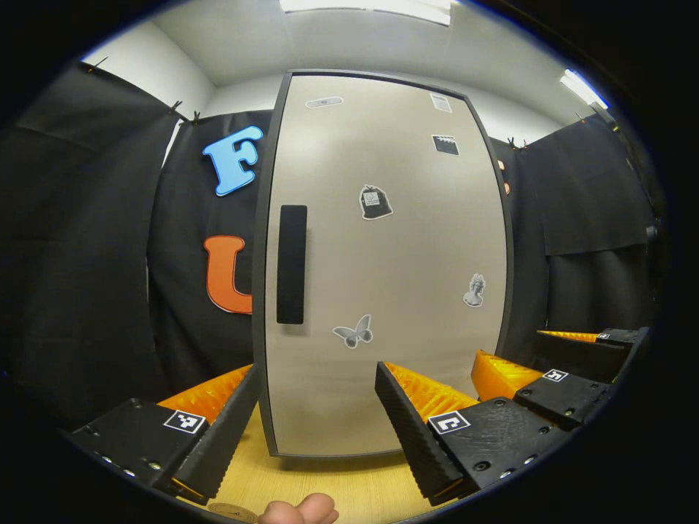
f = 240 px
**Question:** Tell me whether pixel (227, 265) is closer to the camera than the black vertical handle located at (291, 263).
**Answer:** nope

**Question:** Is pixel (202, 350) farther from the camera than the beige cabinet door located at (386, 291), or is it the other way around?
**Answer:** pixel (202, 350)

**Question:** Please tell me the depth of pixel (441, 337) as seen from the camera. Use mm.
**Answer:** around 283 millimetres

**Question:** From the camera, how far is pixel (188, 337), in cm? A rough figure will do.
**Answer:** around 63 centimetres

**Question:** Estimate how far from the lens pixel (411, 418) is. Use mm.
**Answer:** around 77 millimetres

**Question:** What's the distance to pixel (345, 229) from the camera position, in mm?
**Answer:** around 271 millimetres

